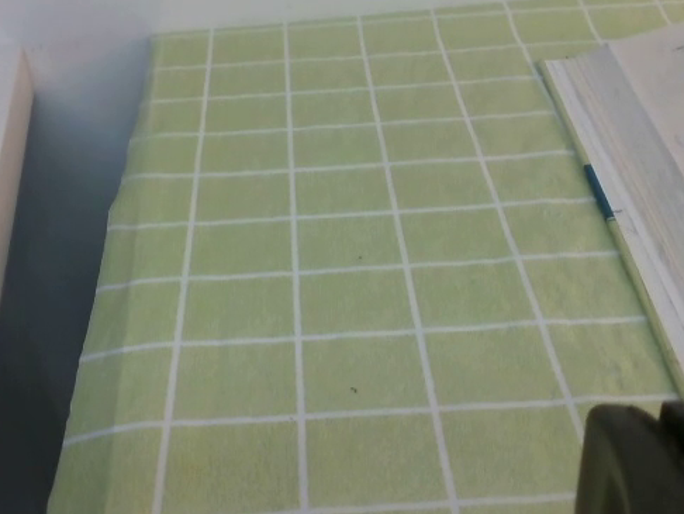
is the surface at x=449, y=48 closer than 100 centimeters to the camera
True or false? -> True
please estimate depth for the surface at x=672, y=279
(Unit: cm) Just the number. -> 36
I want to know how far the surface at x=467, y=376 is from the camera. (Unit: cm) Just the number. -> 32
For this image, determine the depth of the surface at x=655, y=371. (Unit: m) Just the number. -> 0.32
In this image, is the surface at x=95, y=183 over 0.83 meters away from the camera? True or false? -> False
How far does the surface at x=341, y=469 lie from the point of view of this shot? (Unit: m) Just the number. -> 0.29
